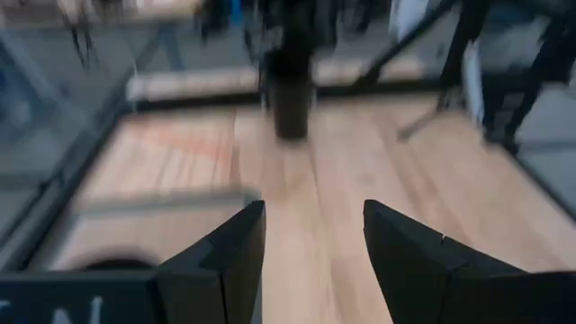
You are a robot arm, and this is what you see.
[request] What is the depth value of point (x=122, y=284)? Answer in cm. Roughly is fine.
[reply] 3 centimeters.
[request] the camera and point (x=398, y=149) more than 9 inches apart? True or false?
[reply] True.
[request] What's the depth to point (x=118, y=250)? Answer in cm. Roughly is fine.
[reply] 39 centimeters.
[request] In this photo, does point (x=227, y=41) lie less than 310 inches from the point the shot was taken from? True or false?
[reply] True.
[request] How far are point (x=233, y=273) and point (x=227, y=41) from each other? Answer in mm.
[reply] 3568 millimeters.
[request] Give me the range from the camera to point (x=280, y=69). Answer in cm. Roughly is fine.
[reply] 44 centimeters.
